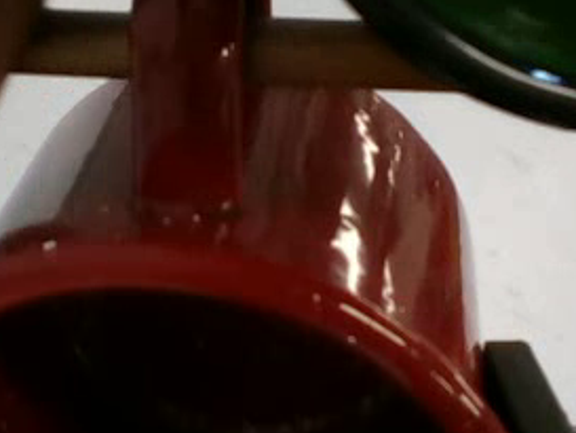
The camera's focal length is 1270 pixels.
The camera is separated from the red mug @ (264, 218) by 5.4 inches.
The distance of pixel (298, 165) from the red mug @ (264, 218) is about 0.6 inches.
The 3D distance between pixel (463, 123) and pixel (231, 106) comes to 17.4 inches.
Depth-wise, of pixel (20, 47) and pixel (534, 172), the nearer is pixel (20, 47).
